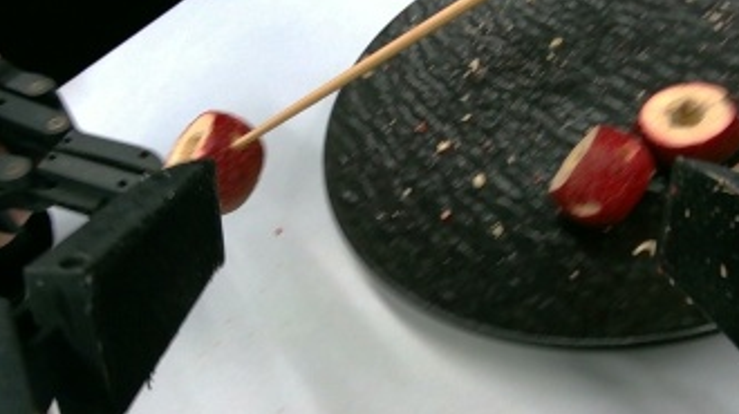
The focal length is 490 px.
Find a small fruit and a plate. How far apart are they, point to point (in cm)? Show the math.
Small fruit: pixel (607, 168), depth ≈ 13.9 cm
Plate: pixel (672, 1), depth ≈ 20.3 cm
Difference across the image ≈ 8.8 cm
Depth difference = 20.3 - 13.9 = 6.4 cm
Total distance = sqrt(difference across the image^2 + depth difference^2) = sqrt(8.8^2 + 6.4^2) = 10.9 cm
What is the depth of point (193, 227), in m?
0.083
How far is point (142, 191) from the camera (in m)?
0.078
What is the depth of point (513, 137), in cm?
19.6
